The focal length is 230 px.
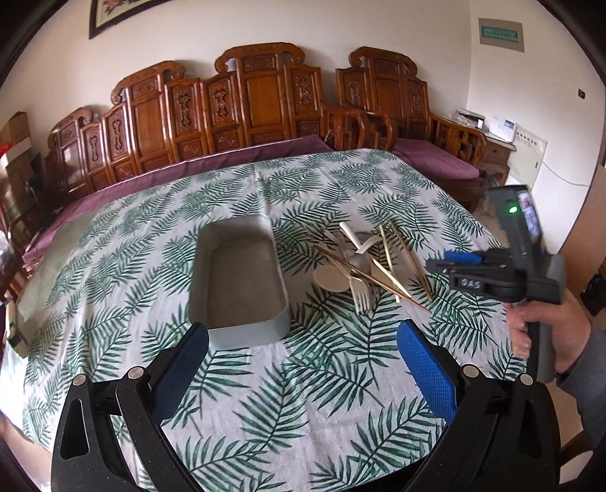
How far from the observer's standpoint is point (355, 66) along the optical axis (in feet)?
3.456

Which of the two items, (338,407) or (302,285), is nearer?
(338,407)

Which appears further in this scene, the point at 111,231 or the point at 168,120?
the point at 168,120

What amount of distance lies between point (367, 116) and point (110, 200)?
1.311 m

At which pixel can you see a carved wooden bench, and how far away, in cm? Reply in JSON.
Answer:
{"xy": [265, 102], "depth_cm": 109.9}

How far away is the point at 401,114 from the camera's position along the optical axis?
1246 millimetres

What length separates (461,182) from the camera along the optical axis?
96.5cm

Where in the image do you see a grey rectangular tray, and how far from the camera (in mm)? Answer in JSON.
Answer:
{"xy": [239, 280], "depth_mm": 345}

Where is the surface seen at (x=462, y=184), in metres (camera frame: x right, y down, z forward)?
(0.839, -0.387, 0.971)

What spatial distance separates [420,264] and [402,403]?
233 millimetres

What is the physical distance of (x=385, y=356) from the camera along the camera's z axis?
25.3 cm

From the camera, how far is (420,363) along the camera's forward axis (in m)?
0.086

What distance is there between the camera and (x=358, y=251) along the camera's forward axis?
355 mm

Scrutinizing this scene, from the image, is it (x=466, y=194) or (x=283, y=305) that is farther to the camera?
(x=466, y=194)

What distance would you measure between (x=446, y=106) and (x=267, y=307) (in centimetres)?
199.7

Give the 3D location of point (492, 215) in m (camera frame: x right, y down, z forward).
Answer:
(1.477, -0.330, 1.341)

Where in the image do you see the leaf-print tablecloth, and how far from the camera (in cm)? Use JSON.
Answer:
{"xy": [303, 409], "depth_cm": 21.2}

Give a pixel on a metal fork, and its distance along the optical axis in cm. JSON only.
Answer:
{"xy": [362, 293], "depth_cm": 30.1}

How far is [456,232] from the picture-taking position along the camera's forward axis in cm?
41.8

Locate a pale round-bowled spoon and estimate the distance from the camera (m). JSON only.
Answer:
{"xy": [330, 279], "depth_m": 0.317}

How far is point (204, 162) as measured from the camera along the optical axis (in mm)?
1049

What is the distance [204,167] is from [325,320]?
40.38 inches
